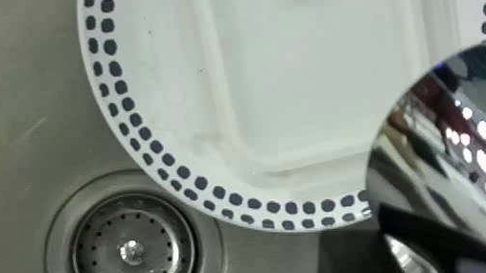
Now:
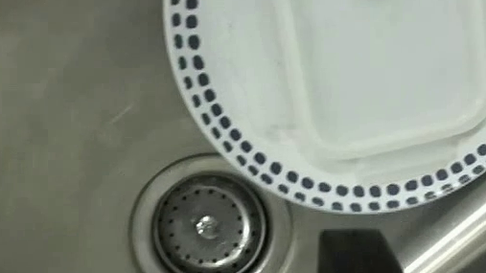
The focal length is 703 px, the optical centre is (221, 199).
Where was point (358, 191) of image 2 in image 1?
[291, 207]
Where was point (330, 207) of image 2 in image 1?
[260, 225]
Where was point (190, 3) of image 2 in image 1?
[105, 5]
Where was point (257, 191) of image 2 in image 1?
[184, 211]
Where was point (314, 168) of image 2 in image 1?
[243, 182]
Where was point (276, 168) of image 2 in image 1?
[201, 183]
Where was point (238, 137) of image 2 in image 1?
[159, 149]
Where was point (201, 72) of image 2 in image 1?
[119, 79]
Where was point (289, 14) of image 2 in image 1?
[211, 18]
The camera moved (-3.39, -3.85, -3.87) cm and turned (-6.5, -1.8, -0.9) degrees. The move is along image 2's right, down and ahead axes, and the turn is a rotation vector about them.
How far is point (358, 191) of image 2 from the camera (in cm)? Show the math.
In image 1: (291, 207)
Lens distortion: small
Without the rotation = (291, 207) rotated by (6.5, 1.8, 0.9) degrees = (314, 128)
Shift in y = 128 − 191 = -63 px
Pixels from centre = 128 − 199 = -71 px
Depth = (focal length × move down − pixels from centre × move ahead) / shift = (703 × (-3.85) − (-71) × (-3.87)) / (-63) = (-2706.55 − 274.77) / (-63) = -2981.32 / (-63) = 47.3 cm
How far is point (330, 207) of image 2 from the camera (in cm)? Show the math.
In image 1: (260, 225)
Lens distortion: small
Without the rotation = (260, 225) rotated by (6.5, 1.8, 0.9) degrees = (283, 146)
Shift in y = 146 − 207 = -61 px
Pixels from centre = 146 − 199 = -53 px
Depth = (focal length × move down − pixels from centre × move ahead) / shift = (703 × (-3.85) − (-53) × (-3.87)) / (-61) = (-2706.55 − 205.11) / (-61) = -2911.66 / (-61) = 47.7 cm
